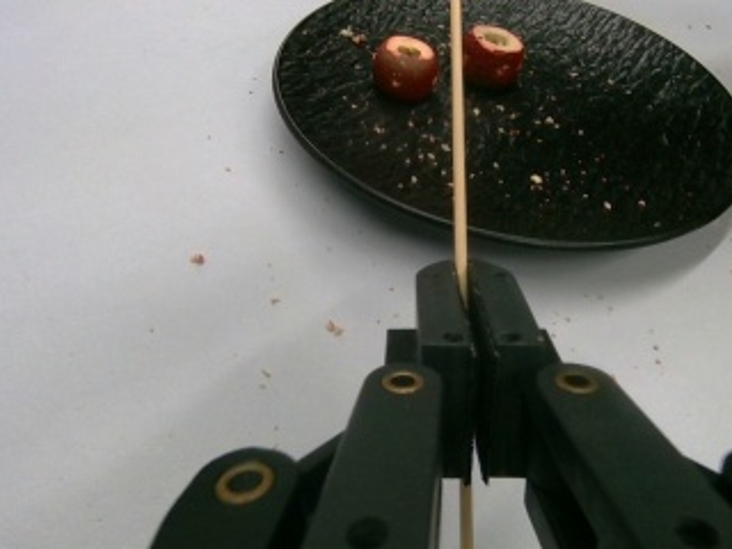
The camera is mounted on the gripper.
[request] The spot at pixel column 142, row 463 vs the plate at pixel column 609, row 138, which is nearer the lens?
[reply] spot at pixel column 142, row 463
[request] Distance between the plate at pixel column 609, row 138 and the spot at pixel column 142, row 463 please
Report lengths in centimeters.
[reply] 21.5
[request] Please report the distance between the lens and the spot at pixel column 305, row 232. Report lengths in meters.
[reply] 0.185
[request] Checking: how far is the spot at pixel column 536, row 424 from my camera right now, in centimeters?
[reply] 6.9
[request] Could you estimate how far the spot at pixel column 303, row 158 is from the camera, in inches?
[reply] 8.3
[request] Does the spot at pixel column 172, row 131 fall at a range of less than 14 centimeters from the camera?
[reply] no
